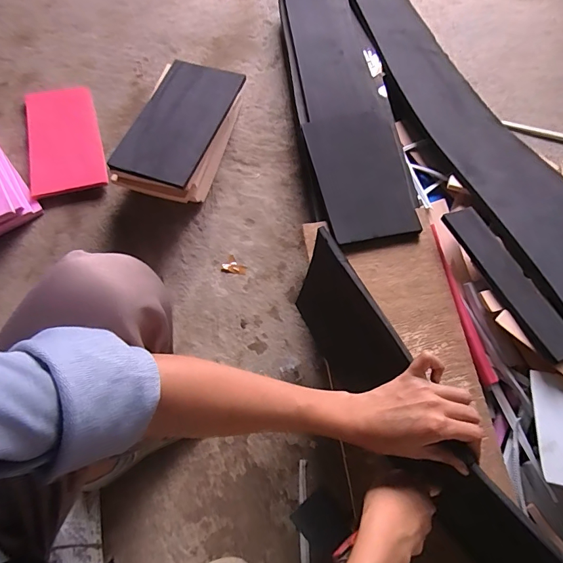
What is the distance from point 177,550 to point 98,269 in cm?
47.5

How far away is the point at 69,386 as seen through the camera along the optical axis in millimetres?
241

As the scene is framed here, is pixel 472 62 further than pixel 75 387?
Yes

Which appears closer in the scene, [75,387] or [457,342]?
[75,387]

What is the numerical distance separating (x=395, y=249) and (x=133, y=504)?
0.59 meters

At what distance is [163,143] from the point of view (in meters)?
0.71

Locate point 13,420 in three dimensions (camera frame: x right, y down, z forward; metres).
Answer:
(-0.146, 0.076, 0.216)

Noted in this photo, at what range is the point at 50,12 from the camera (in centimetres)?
103.2

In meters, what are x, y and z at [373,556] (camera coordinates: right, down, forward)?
(0.070, 0.209, 0.302)

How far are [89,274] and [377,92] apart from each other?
761 millimetres

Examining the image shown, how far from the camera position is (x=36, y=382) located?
234mm

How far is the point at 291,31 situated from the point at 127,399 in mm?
979

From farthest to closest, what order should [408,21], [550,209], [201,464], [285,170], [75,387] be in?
1. [408,21]
2. [285,170]
3. [550,209]
4. [201,464]
5. [75,387]

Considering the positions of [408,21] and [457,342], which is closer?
[457,342]

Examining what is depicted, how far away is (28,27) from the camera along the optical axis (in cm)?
101.4

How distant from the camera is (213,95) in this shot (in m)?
0.77

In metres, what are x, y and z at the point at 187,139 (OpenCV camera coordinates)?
(-0.167, -0.251, 0.722)

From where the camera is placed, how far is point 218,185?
0.83 metres

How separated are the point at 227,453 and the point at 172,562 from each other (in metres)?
0.16

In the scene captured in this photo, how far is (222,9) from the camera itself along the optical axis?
1.07 m

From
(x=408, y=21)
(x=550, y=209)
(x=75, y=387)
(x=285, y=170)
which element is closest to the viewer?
(x=75, y=387)

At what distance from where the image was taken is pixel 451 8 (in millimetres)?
1096

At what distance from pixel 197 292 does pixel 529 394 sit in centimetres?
56.3
